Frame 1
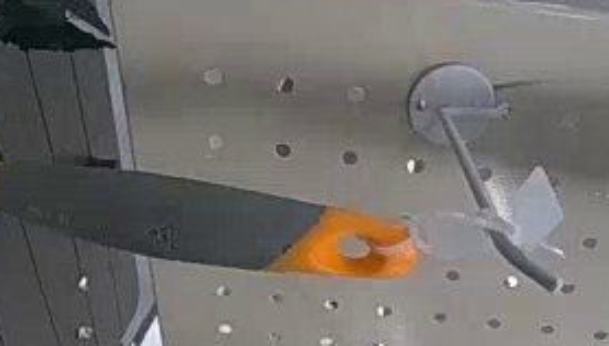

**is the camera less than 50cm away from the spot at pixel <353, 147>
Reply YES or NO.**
YES

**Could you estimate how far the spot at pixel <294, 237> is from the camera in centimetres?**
In camera coordinates, the spot at pixel <294, 237> has a depth of 10.9cm.

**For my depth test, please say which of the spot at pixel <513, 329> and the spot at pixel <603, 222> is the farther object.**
Ranking the spot at pixel <513, 329> and the spot at pixel <603, 222> by depth, the farther comes out as the spot at pixel <513, 329>.

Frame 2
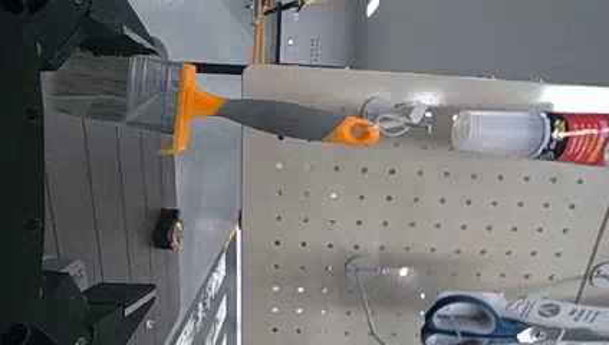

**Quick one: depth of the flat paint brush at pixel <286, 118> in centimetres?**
From the lens, the flat paint brush at pixel <286, 118> is about 21.3cm away.

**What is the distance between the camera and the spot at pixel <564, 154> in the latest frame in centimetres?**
The scene depth at the spot at pixel <564, 154> in the latest frame is 22.4cm.

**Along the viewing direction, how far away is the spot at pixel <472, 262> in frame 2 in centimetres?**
From the look of it, the spot at pixel <472, 262> in frame 2 is 35.1cm from the camera.

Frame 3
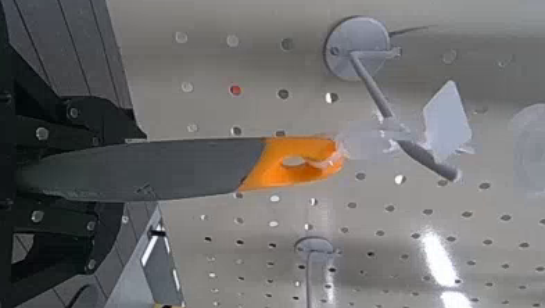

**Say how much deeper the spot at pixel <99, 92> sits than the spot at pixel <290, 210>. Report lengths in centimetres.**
Seen from the camera, the spot at pixel <99, 92> lies further off than the spot at pixel <290, 210> by about 34.9cm.

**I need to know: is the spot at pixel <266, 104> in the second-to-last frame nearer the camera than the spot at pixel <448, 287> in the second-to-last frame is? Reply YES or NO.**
YES

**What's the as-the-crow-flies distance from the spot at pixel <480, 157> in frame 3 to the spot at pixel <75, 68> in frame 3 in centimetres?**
The spot at pixel <75, 68> in frame 3 lies at a distance from the spot at pixel <480, 157> in frame 3 of about 59.6cm.

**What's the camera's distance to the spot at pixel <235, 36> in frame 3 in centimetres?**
From the look of it, the spot at pixel <235, 36> in frame 3 is 16.2cm from the camera.

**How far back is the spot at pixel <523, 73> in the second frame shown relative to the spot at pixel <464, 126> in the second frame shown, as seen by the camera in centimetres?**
Relative to the spot at pixel <464, 126> in the second frame shown, the spot at pixel <523, 73> in the second frame shown is further back by 285.4cm.

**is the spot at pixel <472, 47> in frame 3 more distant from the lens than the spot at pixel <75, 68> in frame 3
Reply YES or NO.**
NO

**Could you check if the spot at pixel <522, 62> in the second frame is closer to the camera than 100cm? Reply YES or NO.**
NO

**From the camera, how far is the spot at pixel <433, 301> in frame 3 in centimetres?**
The spot at pixel <433, 301> in frame 3 is at a depth of 30.2cm.

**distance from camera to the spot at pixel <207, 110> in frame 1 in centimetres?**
The scene depth at the spot at pixel <207, 110> in frame 1 is 20.4cm.

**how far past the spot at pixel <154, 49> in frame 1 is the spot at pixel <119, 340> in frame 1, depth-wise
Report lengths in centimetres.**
The range offset of the spot at pixel <119, 340> in frame 1 beyond the spot at pixel <154, 49> in frame 1 is 65.5cm.

